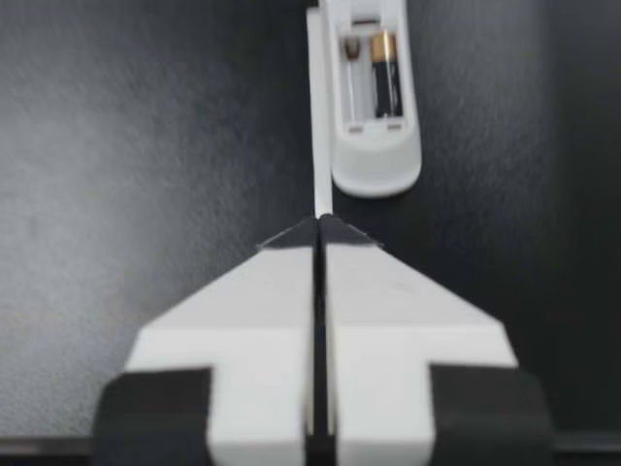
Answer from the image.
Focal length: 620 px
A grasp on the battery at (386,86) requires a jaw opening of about 1.3 centimetres.
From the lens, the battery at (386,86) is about 31.8 centimetres away.
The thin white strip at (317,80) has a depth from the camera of 34.4 centimetres.
